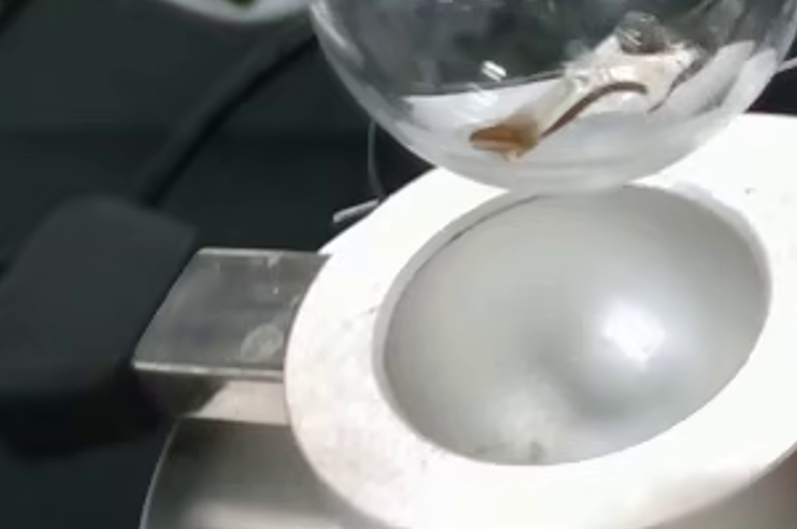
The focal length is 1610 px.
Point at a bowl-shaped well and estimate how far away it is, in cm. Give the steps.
Location: (583, 329)
Edge pixels: (383, 349), (767, 305)
Span in pixels = √((767 − 383)² + (349 − 305)²) = 387 px
Physical span ≈ 4.8 cm
Depth = focal length × physical span ÷ span in pixels = 1610 × 4.8 ÷ 387 = 20.0 cm
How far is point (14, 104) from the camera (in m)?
0.50
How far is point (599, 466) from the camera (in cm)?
17.9
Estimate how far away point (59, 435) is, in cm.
22.9
